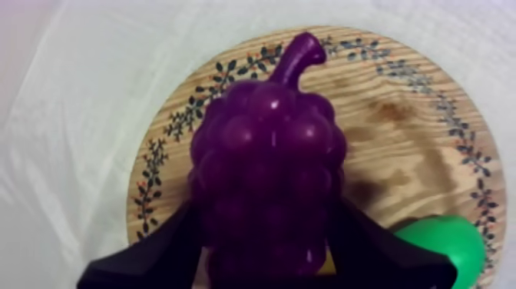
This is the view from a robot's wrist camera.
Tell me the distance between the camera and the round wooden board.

20.6 cm

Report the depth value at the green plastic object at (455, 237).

14.8 cm

